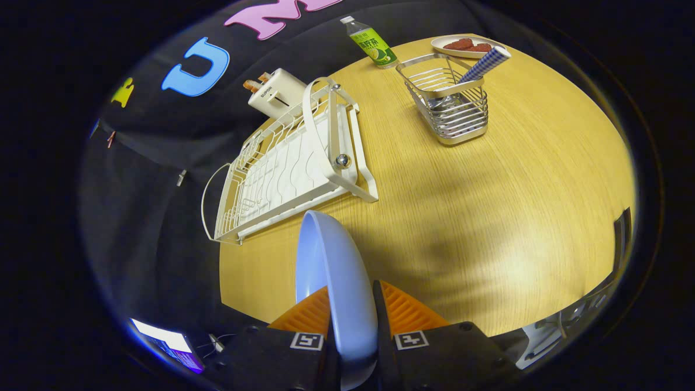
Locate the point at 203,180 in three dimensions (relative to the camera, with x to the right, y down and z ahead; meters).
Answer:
(-0.757, -0.106, 0.799)

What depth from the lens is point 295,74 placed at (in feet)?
1.84

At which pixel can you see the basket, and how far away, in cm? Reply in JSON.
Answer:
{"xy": [449, 101], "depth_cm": 21.5}

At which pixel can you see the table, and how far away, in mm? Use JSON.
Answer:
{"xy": [507, 195], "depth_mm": 146}

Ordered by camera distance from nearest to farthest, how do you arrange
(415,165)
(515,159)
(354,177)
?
(515,159) → (415,165) → (354,177)

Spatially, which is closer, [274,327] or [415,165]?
[274,327]

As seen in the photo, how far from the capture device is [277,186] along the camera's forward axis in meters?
0.38

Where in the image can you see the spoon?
(484, 65)

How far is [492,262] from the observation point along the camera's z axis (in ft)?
0.43

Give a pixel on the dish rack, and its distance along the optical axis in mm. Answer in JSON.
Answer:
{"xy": [285, 165], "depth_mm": 396}

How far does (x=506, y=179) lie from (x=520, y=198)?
0.092 ft

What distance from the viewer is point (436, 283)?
156 millimetres

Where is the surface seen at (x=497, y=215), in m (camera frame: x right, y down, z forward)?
(0.147, 0.020, 0.145)

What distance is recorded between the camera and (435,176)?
207mm

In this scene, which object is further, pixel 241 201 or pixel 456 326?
pixel 241 201

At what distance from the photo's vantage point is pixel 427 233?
18.5 centimetres

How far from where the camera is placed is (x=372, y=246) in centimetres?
22.2

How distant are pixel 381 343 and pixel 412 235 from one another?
0.500 ft

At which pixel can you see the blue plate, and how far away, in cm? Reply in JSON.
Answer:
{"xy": [331, 271], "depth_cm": 9.2}

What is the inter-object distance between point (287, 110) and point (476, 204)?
17.71 inches

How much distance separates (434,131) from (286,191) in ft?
0.93

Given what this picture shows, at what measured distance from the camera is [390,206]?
22.9 cm
